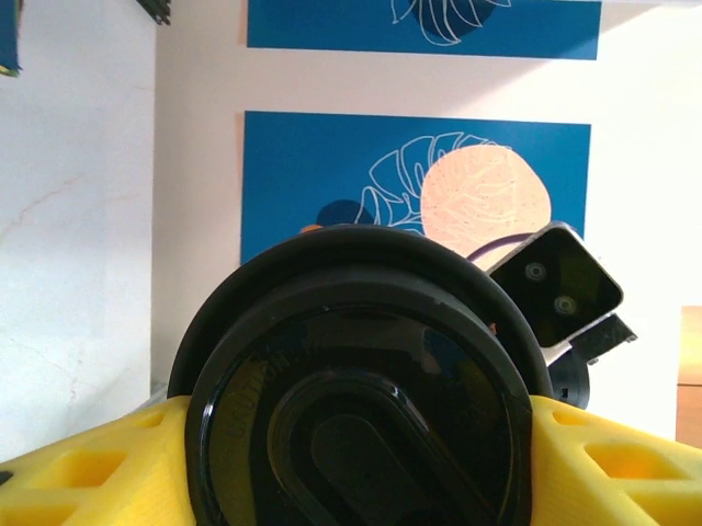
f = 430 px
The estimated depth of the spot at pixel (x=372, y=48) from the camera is 30.0 inches.
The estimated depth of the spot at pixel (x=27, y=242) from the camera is 17.1 inches.
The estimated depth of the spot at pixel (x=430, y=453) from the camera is 3.2 inches.
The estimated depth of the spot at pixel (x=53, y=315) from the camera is 18.8 inches.
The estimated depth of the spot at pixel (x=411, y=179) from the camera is 30.4 inches.
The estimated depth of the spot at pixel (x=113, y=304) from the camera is 23.5 inches.
